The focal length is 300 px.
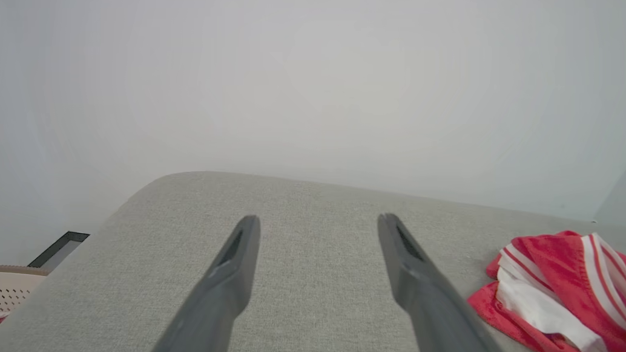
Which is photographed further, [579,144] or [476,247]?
[579,144]

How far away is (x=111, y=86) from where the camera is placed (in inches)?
22.49

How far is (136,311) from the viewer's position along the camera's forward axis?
25.9 centimetres

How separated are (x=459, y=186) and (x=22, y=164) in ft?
3.139

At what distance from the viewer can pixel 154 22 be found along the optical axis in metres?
0.517

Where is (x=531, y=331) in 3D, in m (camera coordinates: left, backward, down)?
(-0.199, -0.257, 0.142)

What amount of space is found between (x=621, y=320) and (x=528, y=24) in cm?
50.8

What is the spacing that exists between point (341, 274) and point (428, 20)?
18.24 inches

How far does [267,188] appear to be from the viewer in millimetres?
471

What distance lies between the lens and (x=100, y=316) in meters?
0.252

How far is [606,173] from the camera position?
0.677m

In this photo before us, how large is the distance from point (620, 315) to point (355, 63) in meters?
0.493

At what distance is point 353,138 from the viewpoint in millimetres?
620

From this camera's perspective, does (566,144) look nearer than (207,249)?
No

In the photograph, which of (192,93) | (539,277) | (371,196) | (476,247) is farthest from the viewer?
(192,93)

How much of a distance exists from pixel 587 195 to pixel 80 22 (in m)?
1.162

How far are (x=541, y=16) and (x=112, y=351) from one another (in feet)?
2.518

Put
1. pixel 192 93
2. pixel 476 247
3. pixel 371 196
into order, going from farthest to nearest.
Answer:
1. pixel 192 93
2. pixel 371 196
3. pixel 476 247

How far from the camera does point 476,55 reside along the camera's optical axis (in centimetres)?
54.5

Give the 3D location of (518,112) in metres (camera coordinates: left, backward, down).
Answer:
(-0.428, -0.600, -0.132)

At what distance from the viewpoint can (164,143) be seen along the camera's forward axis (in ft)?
2.051

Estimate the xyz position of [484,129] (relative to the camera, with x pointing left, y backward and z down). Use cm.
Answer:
(-36.3, -61.6, -9.8)

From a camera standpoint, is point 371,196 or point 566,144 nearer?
point 371,196
